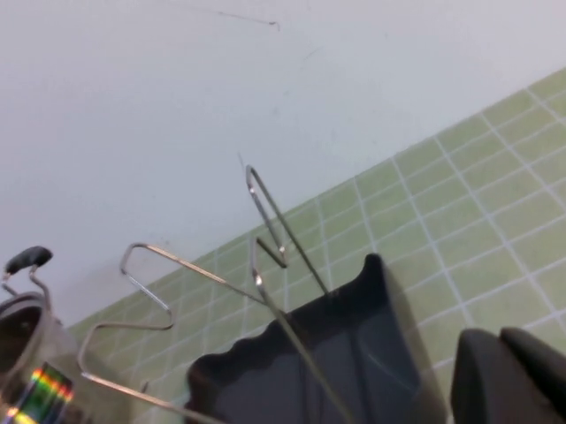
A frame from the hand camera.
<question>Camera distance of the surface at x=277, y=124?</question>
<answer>593 millimeters.</answer>
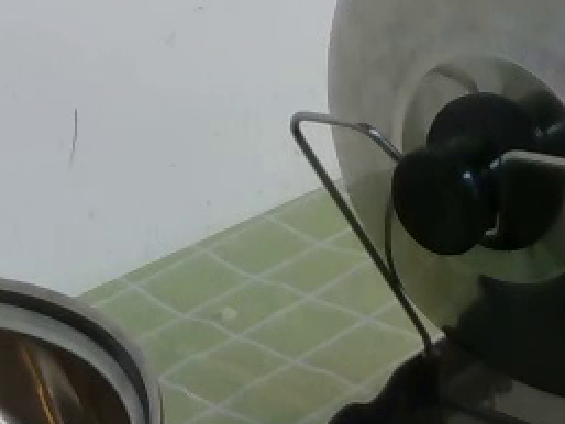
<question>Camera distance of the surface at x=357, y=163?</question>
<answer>512 millimeters.</answer>
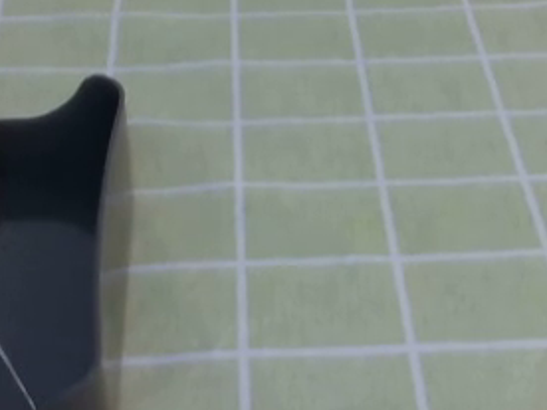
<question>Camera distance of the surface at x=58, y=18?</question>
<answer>516 millimeters.</answer>
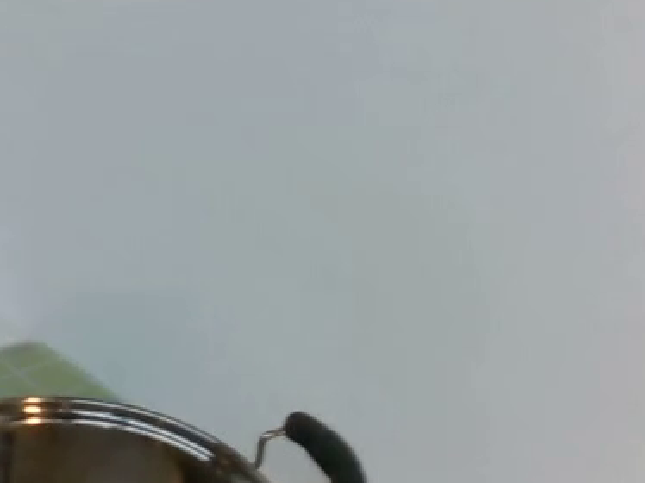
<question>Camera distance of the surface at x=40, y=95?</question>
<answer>872 millimeters.</answer>
